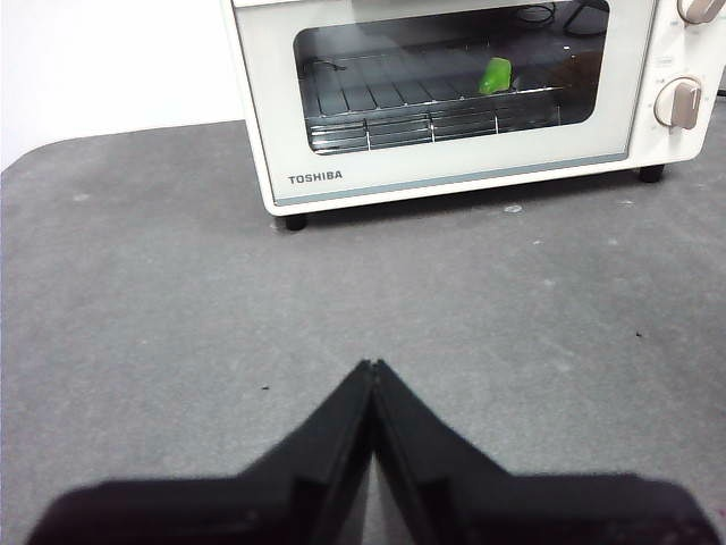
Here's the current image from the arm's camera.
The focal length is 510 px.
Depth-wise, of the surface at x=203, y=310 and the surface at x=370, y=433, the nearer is the surface at x=370, y=433.
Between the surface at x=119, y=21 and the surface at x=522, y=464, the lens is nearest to the surface at x=522, y=464.
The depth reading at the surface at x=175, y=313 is 357 mm.
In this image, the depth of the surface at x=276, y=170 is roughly 389 mm.
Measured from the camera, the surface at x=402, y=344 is 312 mm away.
